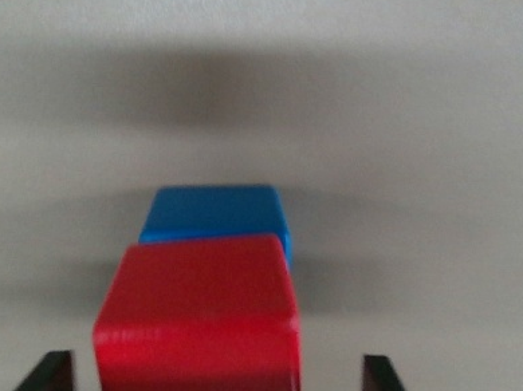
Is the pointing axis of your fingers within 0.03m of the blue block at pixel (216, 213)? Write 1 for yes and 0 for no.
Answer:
0
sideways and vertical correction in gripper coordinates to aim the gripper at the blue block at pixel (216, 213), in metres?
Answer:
left: 0.003, up: 0.045
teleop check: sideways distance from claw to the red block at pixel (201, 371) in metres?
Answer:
left: 0.003
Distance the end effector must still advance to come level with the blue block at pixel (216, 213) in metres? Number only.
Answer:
0.027
